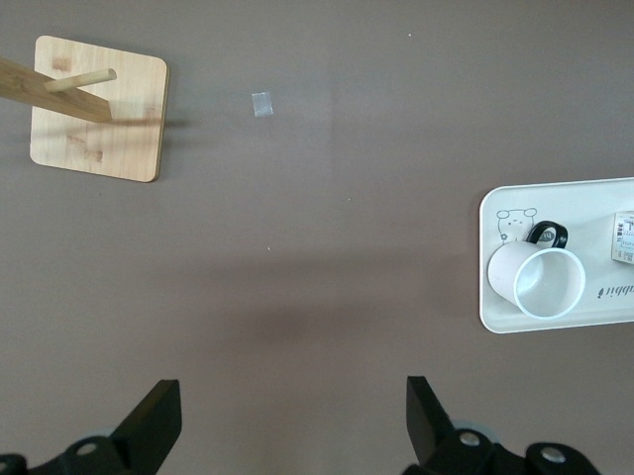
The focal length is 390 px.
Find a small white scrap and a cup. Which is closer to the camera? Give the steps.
Small white scrap: pixel (263, 108), depth: about 50.8 cm
Cup: pixel (540, 279), depth: about 55.9 cm
Compare the depths: 50.8 < 55.9
Closer to the camera: small white scrap
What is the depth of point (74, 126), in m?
0.488
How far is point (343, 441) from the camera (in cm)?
59.2
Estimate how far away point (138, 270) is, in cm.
53.3
